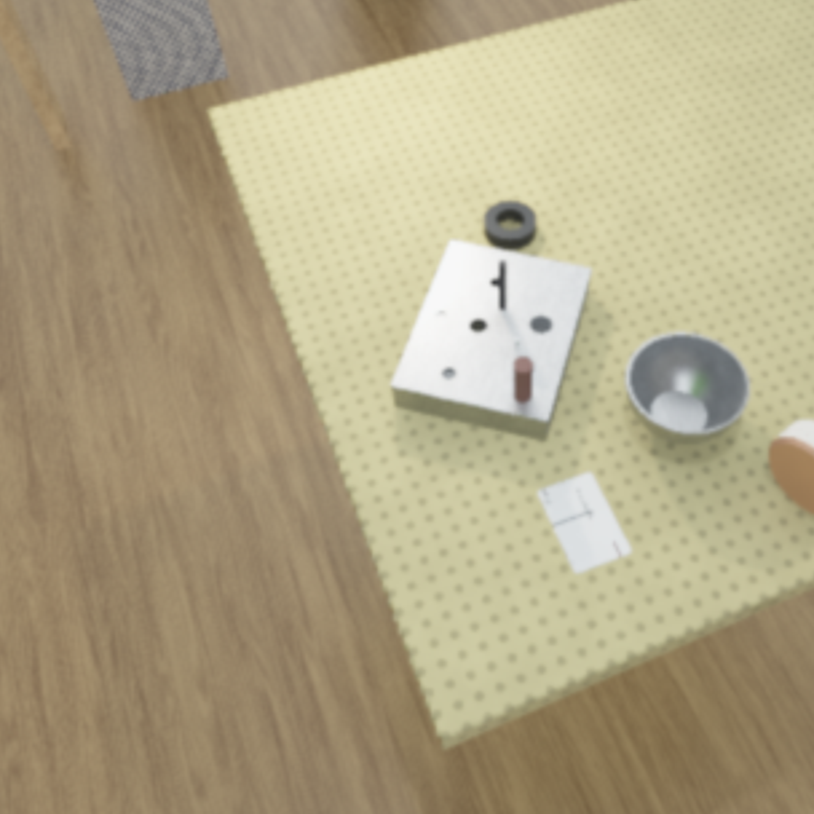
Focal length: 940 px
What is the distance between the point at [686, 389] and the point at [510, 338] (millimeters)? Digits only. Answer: 179
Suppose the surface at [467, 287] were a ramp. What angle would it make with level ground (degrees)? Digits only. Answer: 0
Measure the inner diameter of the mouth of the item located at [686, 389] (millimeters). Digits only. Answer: 107
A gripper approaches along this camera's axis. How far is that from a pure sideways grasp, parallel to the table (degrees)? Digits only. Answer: 56
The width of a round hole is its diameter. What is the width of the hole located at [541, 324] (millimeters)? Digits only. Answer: 24
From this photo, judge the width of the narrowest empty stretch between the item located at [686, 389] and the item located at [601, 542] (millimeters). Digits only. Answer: 65
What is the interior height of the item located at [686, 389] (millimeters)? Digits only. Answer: 54
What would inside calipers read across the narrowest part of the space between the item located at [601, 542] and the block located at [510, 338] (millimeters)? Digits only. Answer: 45
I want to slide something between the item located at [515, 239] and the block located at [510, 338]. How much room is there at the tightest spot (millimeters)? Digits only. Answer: 34
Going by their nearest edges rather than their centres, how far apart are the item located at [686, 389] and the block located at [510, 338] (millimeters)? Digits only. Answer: 61
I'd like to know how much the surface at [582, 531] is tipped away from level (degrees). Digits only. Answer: 0
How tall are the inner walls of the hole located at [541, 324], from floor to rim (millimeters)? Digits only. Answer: 16
